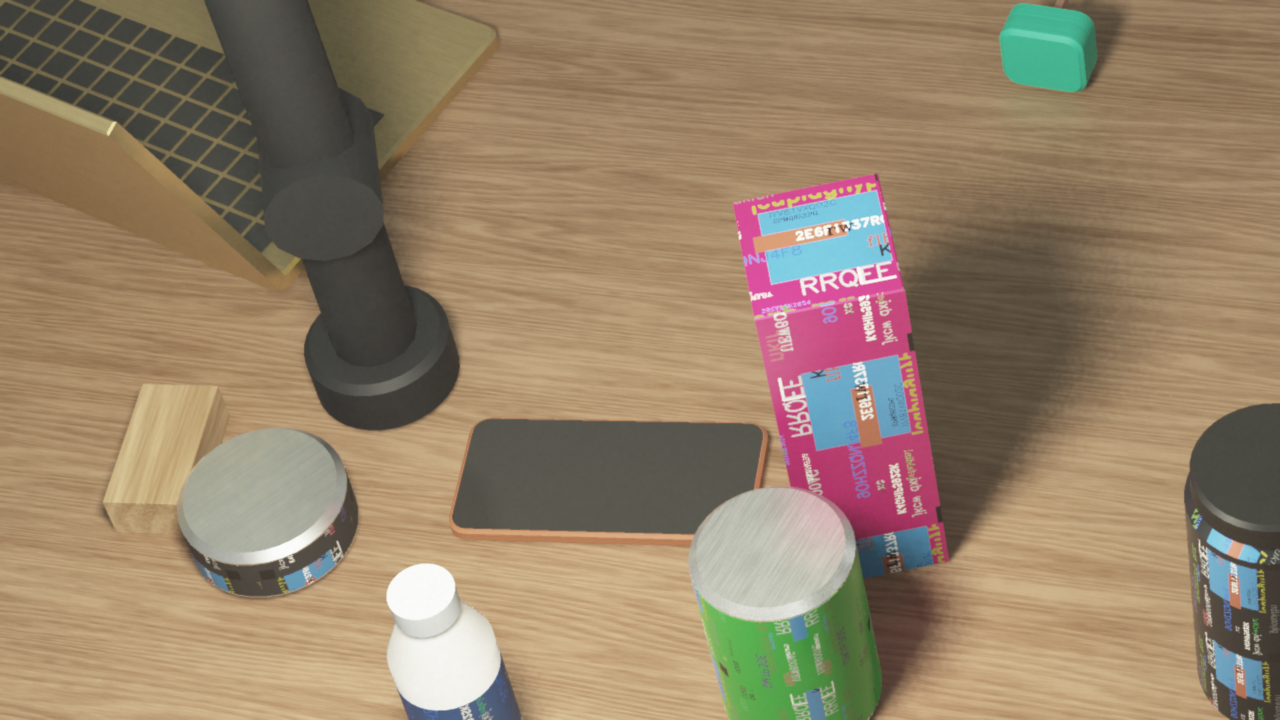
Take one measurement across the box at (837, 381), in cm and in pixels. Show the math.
Real span ≈ 6.5 cm
Opposite edges: (771, 395), (916, 366)
Apparent span = √((916 - 771)² + (395 - 366)²) = 148 px
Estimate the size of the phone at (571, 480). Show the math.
Real span ≈ 15.2 cm
Opposite edges: (458, 478), (761, 485)
Apparent span = √((761 - 458)² + (485 - 478)²) = 303 px
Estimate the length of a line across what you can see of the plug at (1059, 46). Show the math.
Real span ≈ 4.9 cm
Opposite edges: (1000, 46), (1095, 46)
Apparent span = 1095 - 1000 = 95 px
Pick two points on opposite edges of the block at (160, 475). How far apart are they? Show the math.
Real span ≈ 8.1 cm
Opposite edges: (141, 532), (191, 385)
Apparent span = √((191 - 141)² + (532 - 385)²) = 155 px
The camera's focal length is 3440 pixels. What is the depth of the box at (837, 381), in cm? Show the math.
Distance from the camera = focal length × real span / apparent span = 3440 × 6.5 / 148 = 151.1 cm
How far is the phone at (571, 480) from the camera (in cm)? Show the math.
Distance from the camera = focal length × real span / apparent span = 3440 × 15.2 / 303 = 172.6 cm
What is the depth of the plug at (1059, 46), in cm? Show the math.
Distance from the camera = focal length × real span / apparent span = 3440 × 4.9 / 95 = 177.4 cm
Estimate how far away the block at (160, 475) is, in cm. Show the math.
Distance from the camera = focal length × real span / apparent span = 3440 × 8.1 / 155 = 179.8 cm
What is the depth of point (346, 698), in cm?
162.8
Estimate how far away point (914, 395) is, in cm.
152.9
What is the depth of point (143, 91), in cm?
191.1
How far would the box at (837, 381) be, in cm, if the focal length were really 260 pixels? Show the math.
Distance from the camera = focal length × real span / apparent span = 260 × 6.5 / 148 = 11.4 cm
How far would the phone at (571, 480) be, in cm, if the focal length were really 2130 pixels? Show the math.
Distance from the camera = focal length × real span / apparent span = 2130 × 15.2 / 303 = 106.9 cm
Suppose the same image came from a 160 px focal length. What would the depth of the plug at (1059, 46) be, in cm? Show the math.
Distance from the camera = focal length × real span / apparent span = 160 × 4.9 / 95 = 8.3 cm
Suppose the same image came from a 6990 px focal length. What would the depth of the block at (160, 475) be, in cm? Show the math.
Distance from the camera = focal length × real span / apparent span = 6990 × 8.1 / 155 = 365.3 cm
